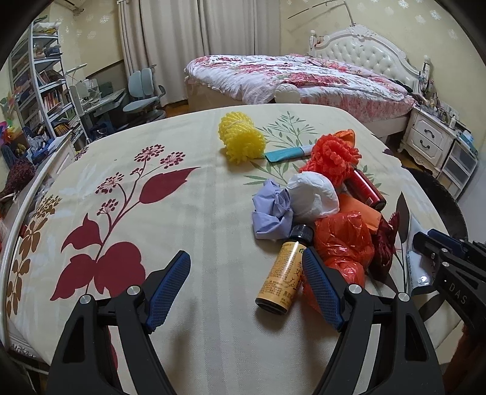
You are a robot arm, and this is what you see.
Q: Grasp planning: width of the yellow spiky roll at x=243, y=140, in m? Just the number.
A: 0.044
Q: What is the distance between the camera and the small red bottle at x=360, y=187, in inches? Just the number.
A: 6.8
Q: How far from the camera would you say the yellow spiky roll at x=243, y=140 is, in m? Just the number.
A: 0.210
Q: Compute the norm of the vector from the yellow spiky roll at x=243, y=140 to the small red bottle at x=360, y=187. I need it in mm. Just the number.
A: 143
